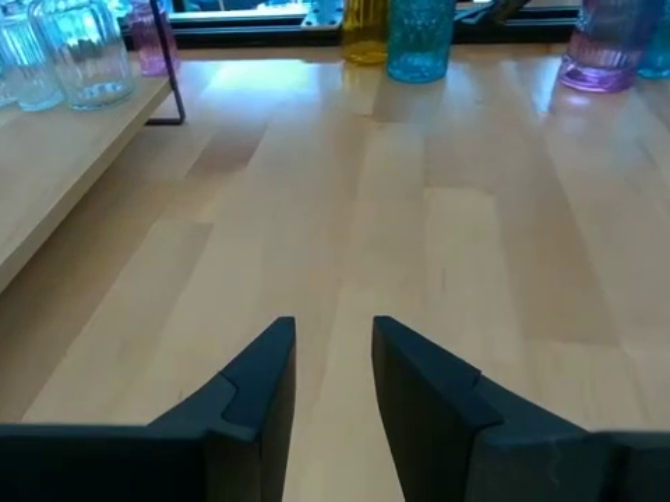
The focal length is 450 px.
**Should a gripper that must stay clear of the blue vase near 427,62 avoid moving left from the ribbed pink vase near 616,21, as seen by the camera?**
Yes.

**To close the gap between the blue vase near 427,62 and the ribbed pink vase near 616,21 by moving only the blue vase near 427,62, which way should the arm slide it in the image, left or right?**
Right.

